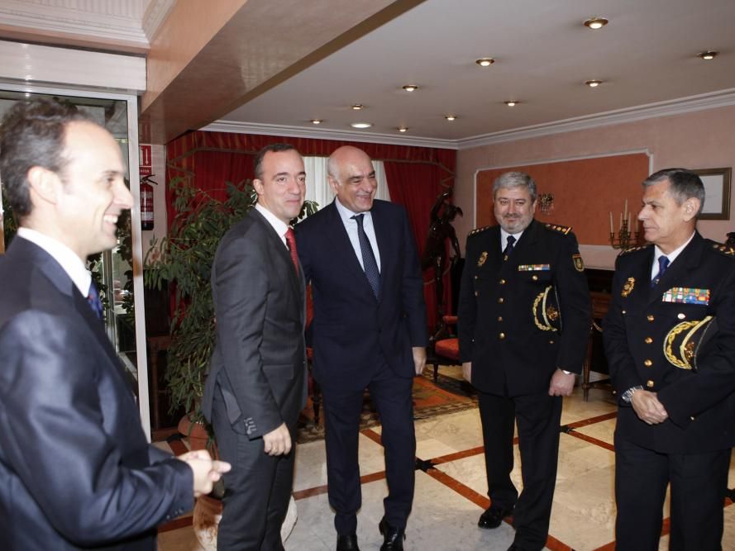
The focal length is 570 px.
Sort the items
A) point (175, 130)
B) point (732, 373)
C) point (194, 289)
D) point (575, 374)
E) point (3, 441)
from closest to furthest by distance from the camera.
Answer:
point (3, 441) < point (732, 373) < point (575, 374) < point (194, 289) < point (175, 130)

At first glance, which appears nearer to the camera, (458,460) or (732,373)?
(732,373)

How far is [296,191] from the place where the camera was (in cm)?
205

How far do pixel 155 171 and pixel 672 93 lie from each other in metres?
4.90

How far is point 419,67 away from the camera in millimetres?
3909

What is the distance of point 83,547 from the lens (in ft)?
3.22

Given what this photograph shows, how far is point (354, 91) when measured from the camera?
15.3 ft

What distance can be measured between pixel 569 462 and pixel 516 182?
2154 mm

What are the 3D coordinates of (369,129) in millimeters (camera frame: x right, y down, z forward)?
(20, -1733, 6731)

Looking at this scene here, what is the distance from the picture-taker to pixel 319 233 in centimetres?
246

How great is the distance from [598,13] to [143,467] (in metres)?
2.95

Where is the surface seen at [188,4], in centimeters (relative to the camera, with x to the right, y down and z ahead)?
(-82, -124, 261)

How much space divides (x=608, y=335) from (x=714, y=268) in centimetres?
46

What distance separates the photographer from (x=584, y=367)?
17.0 feet

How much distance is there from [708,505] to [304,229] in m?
1.82

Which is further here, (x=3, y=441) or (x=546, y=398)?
(x=546, y=398)

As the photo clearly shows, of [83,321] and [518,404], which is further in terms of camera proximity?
[518,404]

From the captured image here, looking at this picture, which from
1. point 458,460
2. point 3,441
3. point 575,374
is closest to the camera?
point 3,441

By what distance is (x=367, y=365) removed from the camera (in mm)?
2432

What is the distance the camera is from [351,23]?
2.14m

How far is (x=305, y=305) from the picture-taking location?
83.0 inches

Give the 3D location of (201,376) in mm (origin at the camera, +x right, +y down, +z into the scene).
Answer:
(-887, 538, 3044)

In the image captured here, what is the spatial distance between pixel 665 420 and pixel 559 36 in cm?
229
